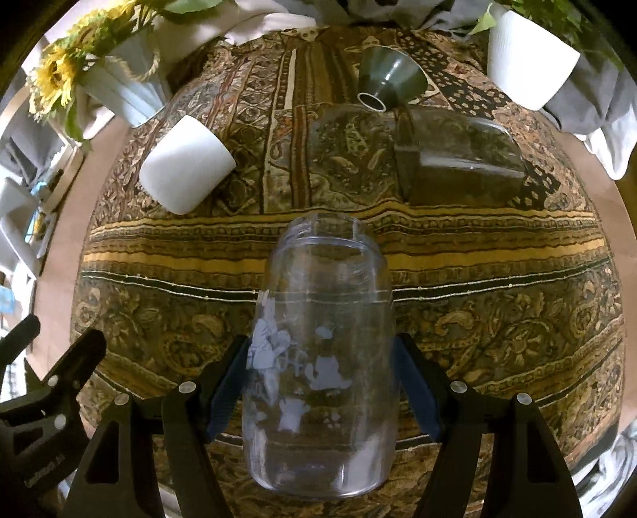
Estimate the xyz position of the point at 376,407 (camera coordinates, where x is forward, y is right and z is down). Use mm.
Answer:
(79, 20, 48)

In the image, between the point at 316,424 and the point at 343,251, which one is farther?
the point at 343,251

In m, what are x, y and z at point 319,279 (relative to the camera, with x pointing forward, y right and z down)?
(0.096, -0.001, 0.002)

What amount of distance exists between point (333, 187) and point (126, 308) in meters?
0.21

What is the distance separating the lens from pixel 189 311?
167 millimetres

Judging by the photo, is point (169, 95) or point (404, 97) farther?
point (169, 95)

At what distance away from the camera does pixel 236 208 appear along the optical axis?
7.38 inches

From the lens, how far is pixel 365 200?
17.4 centimetres

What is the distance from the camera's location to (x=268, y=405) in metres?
0.08

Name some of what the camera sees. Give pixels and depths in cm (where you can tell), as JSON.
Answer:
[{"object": "clear plastic cup", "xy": [321, 358]}, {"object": "dark glass jar", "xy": [458, 155]}, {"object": "cloth", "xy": [497, 299], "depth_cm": 14.3}, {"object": "dark green funnel-shaped cup", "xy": [391, 81], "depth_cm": 17.0}, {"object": "white plant pot", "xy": [529, 64]}]

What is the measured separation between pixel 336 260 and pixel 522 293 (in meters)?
0.15

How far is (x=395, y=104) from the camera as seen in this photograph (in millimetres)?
192

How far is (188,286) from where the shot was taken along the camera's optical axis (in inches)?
6.80

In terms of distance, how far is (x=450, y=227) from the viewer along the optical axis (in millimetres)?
162

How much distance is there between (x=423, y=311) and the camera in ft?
0.48

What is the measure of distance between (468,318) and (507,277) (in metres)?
0.05

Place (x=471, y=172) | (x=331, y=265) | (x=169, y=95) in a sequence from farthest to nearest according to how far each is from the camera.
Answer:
1. (x=169, y=95)
2. (x=471, y=172)
3. (x=331, y=265)

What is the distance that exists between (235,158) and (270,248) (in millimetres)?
106
